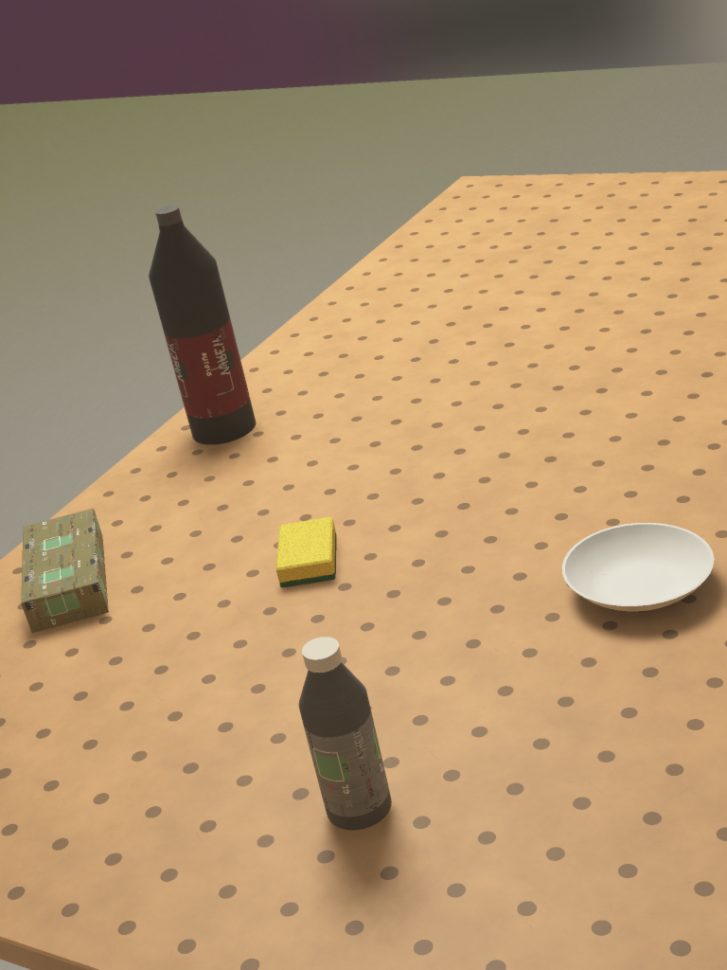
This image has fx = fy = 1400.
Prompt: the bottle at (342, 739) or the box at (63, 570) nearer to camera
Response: From the camera's viewpoint, the closer of the bottle at (342, 739) and the box at (63, 570) is the bottle.

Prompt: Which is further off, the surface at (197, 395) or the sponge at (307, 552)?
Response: Ranking the surface at (197, 395) and the sponge at (307, 552) by depth, the farther comes out as the surface at (197, 395).

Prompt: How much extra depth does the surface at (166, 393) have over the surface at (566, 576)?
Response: The camera's distance to the surface at (166, 393) is greater than its distance to the surface at (566, 576) by 2.27 m.

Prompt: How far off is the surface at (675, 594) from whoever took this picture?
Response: The surface at (675, 594) lies at roughly 1.36 m from the camera.

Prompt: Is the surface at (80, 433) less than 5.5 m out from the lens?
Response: yep

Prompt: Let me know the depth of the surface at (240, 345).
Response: The distance from the camera to the surface at (240, 345) is 3.84 m.

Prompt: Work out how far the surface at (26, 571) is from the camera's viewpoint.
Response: The camera's distance to the surface at (26, 571) comes out to 1.56 m.

